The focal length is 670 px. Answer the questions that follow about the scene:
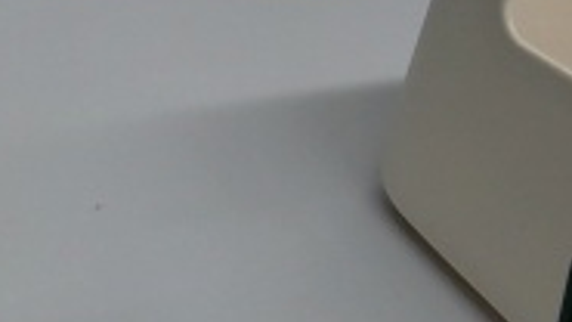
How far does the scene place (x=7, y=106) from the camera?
11.32 inches

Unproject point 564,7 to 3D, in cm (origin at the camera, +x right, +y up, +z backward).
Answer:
(8.6, 4.7, -23.6)

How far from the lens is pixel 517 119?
214 millimetres

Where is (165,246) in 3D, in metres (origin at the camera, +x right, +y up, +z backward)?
(-0.044, -0.031, -0.239)

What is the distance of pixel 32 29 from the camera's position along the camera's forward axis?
34.7cm

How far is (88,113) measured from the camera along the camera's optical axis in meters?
0.30

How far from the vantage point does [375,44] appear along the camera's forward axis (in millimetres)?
407

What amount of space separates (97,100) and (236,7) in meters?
0.14

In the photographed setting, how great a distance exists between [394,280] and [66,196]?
126mm

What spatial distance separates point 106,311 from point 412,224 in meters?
0.12

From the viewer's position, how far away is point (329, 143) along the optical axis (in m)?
0.32

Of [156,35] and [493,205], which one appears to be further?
[156,35]

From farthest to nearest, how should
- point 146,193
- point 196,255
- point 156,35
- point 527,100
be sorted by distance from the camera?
point 156,35 > point 146,193 > point 196,255 > point 527,100

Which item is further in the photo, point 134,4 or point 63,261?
point 134,4

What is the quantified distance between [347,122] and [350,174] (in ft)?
0.14

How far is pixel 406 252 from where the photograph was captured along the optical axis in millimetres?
266

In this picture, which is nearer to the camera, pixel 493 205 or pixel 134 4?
pixel 493 205

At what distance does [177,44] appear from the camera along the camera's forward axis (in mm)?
364

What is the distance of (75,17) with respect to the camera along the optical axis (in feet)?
1.21

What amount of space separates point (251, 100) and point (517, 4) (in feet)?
0.47

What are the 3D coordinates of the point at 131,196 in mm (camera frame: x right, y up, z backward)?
(-61, -14, -257)

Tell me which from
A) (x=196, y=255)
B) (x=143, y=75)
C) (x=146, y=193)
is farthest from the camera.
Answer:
(x=143, y=75)

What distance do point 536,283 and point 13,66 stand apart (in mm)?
243
